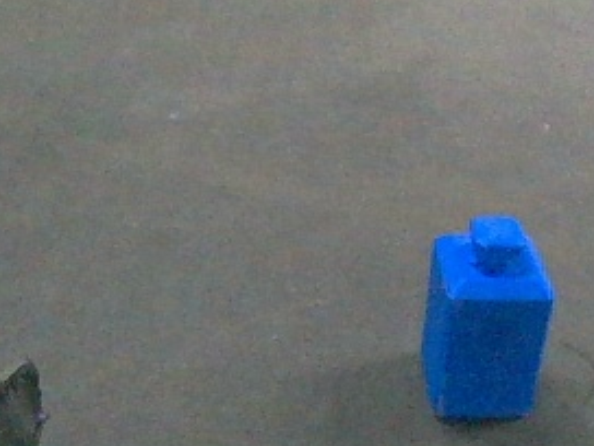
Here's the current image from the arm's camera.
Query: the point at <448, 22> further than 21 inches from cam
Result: yes
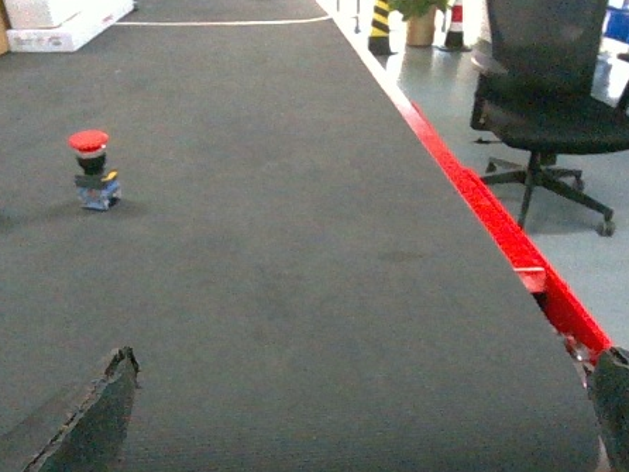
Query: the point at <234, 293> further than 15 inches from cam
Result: yes
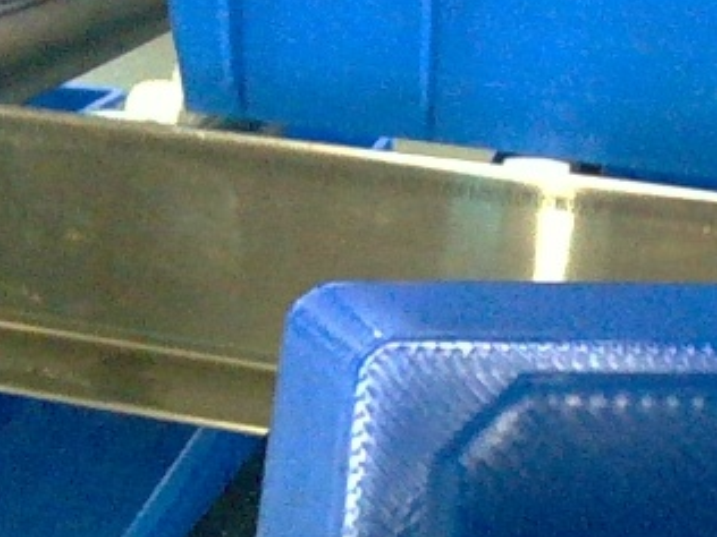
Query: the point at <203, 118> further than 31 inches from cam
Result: no
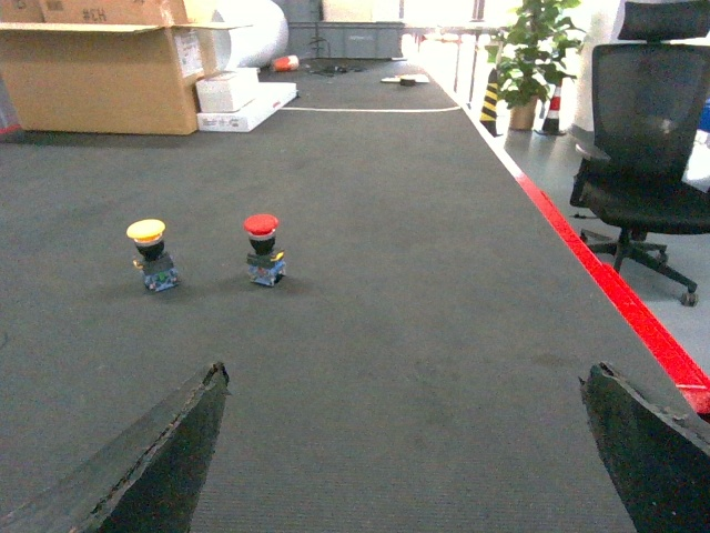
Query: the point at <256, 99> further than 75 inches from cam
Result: no
